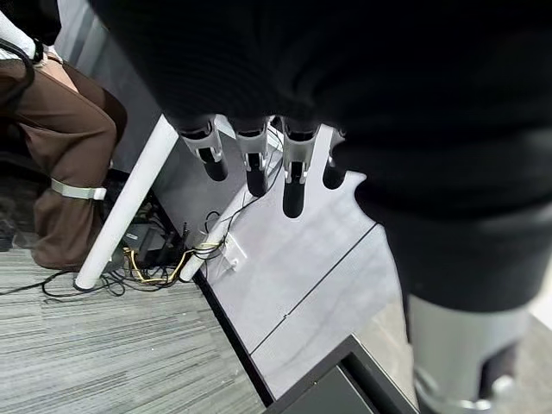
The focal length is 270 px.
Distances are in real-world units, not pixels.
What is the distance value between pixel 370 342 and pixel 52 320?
2.386ft

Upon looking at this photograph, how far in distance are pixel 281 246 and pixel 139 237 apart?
507 mm

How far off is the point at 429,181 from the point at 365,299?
2.535 ft

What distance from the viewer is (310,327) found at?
82.4cm

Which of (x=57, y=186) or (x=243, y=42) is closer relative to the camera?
(x=243, y=42)

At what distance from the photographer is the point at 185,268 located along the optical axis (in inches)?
38.91

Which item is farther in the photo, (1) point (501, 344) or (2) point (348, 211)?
(2) point (348, 211)

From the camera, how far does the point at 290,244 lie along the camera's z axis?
2.974ft

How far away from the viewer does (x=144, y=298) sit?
860 mm

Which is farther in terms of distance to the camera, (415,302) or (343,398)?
(343,398)

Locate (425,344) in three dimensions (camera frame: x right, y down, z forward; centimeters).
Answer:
(4.1, 3.4, 7.5)

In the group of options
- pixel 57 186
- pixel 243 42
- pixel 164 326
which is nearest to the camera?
pixel 243 42

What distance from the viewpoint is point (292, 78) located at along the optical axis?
5.7 cm

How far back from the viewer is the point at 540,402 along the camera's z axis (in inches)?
9.86

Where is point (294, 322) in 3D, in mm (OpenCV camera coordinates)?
(46, 311, 850)

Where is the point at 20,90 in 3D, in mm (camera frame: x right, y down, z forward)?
(-545, -284, 552)

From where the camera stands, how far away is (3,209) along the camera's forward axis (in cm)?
68.5

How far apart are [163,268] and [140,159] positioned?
0.442 meters

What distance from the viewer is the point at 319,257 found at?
2.785 feet

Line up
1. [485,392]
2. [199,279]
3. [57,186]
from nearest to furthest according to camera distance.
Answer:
[485,392] → [57,186] → [199,279]

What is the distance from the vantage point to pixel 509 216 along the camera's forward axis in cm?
4.9

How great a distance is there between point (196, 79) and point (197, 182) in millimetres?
1137

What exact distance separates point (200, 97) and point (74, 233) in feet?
2.700
